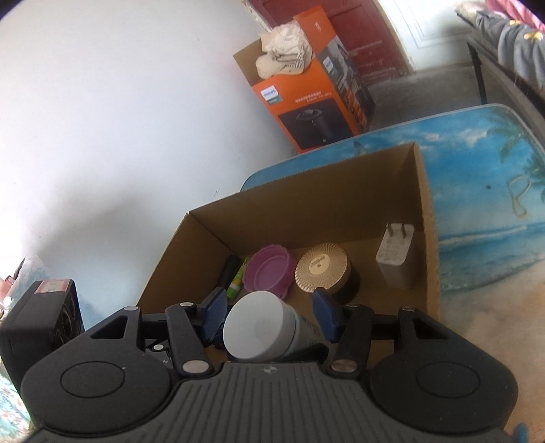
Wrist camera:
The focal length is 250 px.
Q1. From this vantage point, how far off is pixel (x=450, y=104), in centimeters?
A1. 94.6 centimeters

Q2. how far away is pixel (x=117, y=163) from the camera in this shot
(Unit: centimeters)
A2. 75.7 centimeters

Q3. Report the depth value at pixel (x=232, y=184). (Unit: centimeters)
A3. 115.5 centimeters

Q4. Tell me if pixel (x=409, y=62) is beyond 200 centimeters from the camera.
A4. no

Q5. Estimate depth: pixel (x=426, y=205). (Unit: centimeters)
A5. 13.1 centimeters

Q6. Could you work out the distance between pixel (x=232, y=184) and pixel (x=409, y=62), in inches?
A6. 58.3 inches

